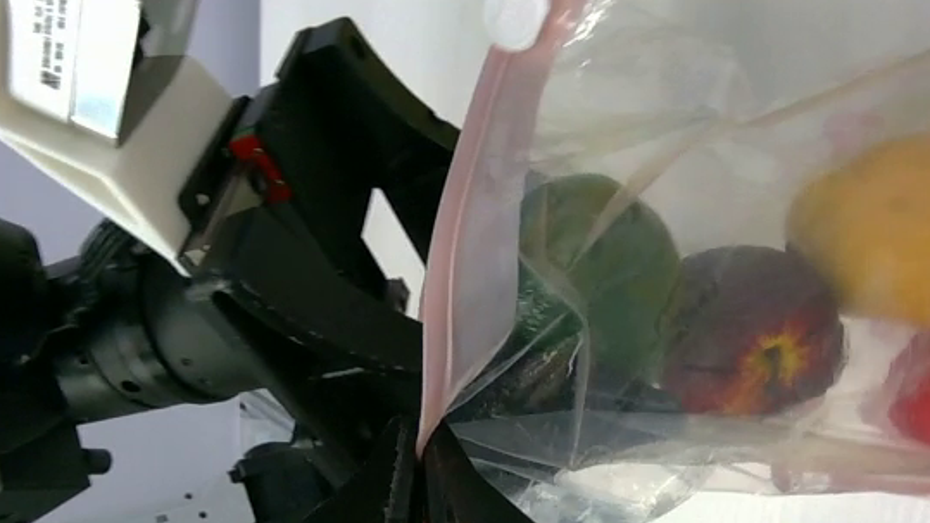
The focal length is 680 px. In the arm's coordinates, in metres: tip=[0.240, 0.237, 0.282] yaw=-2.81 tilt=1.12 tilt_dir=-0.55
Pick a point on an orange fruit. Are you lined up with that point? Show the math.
Orange fruit: at (896, 252)
Going straight down, the gripper lands at: (490, 417)
Error right in the image ≈ 0.024 m
Error up in the image ≈ 0.040 m
Image right, in the arm's axes = (cos(yaw), sin(yaw)) = (cos(-2.81), sin(-2.81)) = (-0.946, -0.326)
Image up, in the arm's axes = (-sin(yaw), cos(yaw)) = (0.326, -0.946)
Move = error right * image right + error up * image up = 0.024 * (-0.946, -0.326) + 0.040 * (0.326, -0.946) = (-0.010, -0.046) m
New position = tip + move = (0.240, 0.237) + (-0.010, -0.046) = (0.230, 0.191) m
Length of the move = sqrt((-0.010)^2 + (-0.046)^2) = 0.047 m
Lined up (within 0.02 m)? 0.047 >= 0.02, so no
